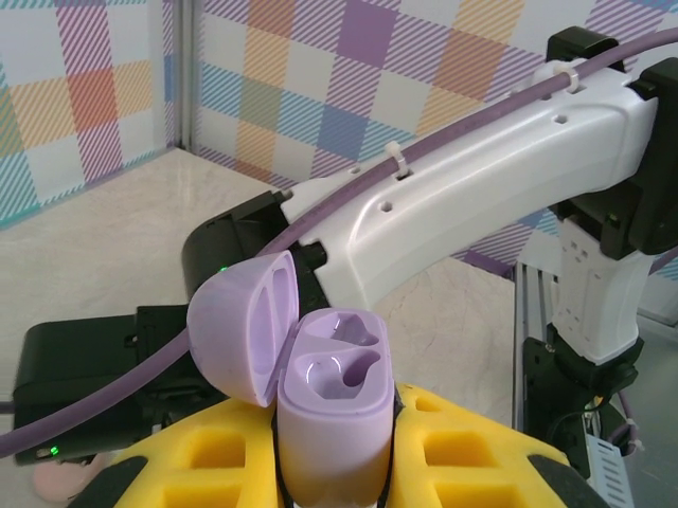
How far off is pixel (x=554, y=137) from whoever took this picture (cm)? About 19.1 cm.
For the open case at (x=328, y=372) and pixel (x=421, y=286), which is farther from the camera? Pixel (x=421, y=286).
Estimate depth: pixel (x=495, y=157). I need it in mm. About 191 mm.
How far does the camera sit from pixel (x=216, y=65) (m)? About 0.810 m.
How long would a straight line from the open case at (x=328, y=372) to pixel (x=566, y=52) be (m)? About 0.240 m.
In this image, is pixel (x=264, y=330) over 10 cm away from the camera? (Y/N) N.
